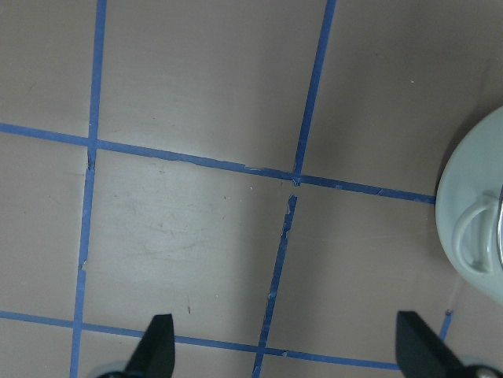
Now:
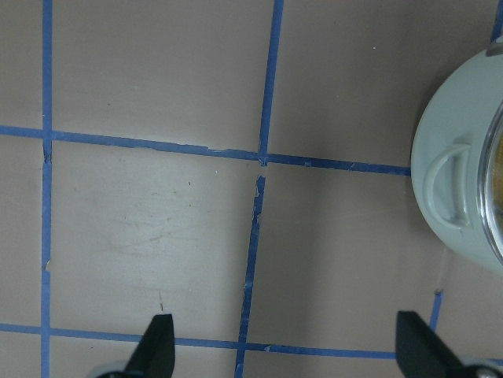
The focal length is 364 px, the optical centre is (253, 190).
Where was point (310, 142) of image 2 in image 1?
[343, 167]
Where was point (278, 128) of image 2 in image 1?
[313, 151]
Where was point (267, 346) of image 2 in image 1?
[285, 352]
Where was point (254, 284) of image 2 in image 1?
[277, 294]
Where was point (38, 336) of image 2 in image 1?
[71, 330]
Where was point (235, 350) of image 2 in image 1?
[254, 354]
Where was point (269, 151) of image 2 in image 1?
[303, 172]
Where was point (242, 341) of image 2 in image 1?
[262, 345]
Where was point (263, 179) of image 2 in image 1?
[295, 198]
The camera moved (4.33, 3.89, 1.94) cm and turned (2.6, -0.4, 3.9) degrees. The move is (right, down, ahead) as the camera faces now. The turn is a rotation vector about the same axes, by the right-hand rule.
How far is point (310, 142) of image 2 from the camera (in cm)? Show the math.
Same point in image 1: (343, 167)
Lens distortion: small
Corrected for the turn = (343, 167) rotated by (-2.6, 0.4, -3.9) degrees = (344, 177)
Parallax in y = 177 - 142 = 35 px
Pixels from centre = 177 - 190 = -13 px
Depth = (focal length * move down - pixels from centre * move ahead) / parallax = (364 * 3.89 - (-13) * 1.94) / 35 = (1415.96 - (-25.22)) / 35 = 1441.18 / 35 = 41.2 cm
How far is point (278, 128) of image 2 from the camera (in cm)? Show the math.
Same point in image 1: (313, 151)
Lens distortion: small
Corrected for the turn = (313, 151) rotated by (-2.6, 0.4, -3.9) degrees = (313, 164)
Parallax in y = 164 - 128 = 36 px
Pixels from centre = 164 - 190 = -26 px
Depth = (focal length * move down - pixels from centre * move ahead) / parallax = (364 * 3.89 - (-26) * 1.94) / 36 = (1415.96 - (-50.44)) / 36 = 1466.4 / 36 = 40.7 cm
